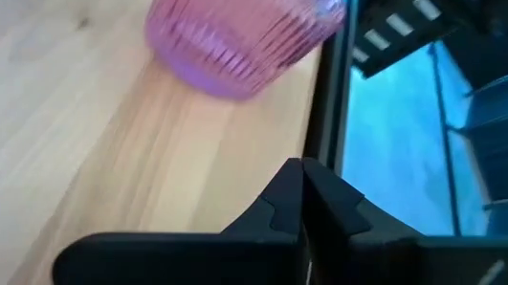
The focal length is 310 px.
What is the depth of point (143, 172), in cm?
12.5
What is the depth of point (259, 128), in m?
0.17
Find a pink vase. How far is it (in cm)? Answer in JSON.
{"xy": [246, 9], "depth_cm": 11.6}
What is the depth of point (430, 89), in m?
2.30
